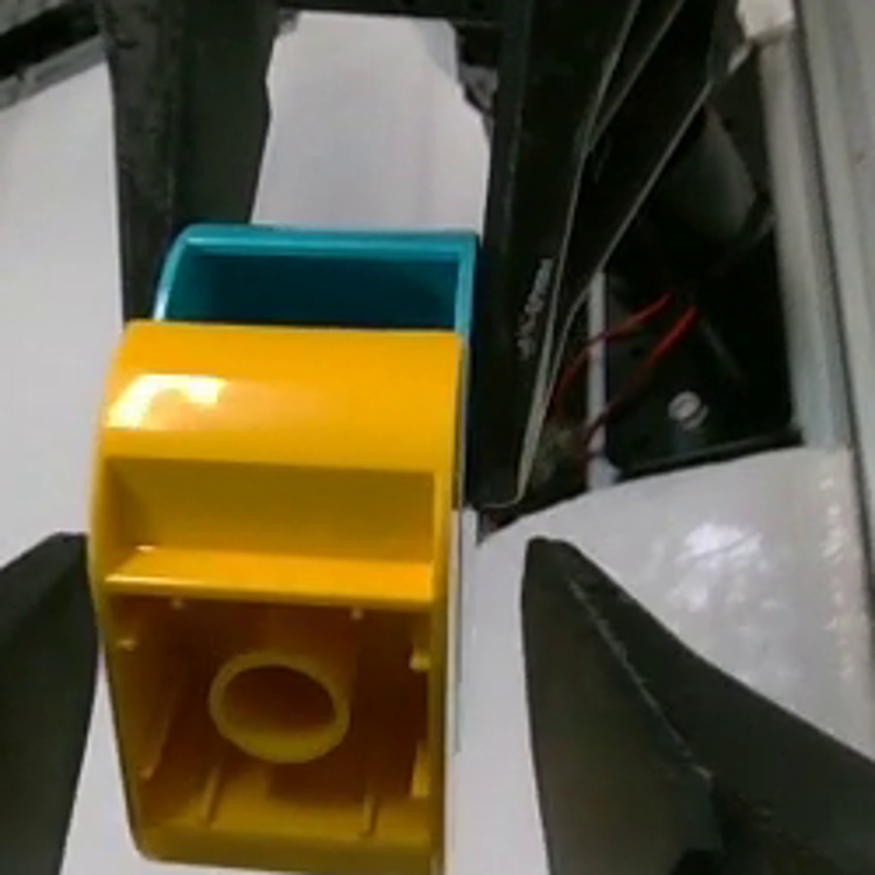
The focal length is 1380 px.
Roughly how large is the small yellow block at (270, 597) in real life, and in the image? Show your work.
Actual size ≈ 5.2 cm
Edge pixels: (260, 864), (281, 329)
Size in the image = √((281 - 260)² + (864 - 329)²) = 535 px
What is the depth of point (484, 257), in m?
0.15
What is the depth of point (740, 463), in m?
0.46
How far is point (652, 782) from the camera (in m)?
0.08
